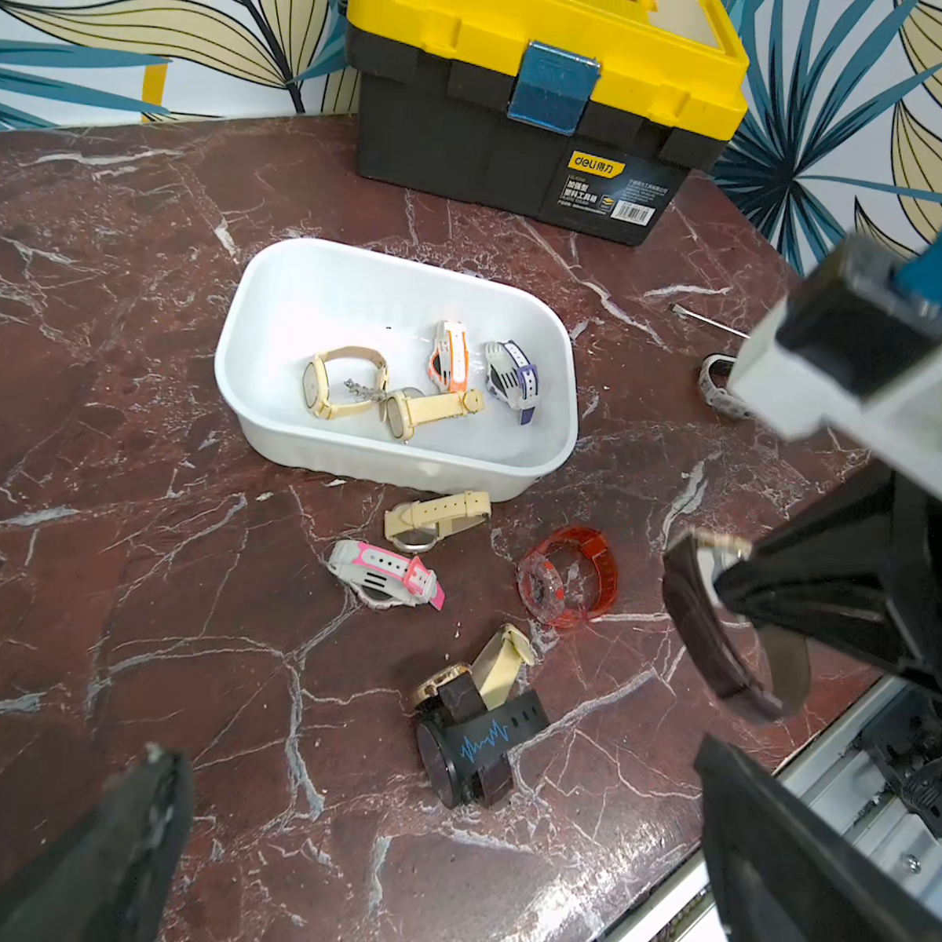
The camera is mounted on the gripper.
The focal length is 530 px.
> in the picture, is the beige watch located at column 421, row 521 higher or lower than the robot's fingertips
higher
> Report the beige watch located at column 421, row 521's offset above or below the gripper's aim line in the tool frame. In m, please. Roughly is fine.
down: 0.10
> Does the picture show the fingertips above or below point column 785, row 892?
above
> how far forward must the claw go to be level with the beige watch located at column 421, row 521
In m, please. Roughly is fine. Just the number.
0.23
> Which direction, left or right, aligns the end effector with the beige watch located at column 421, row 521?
left
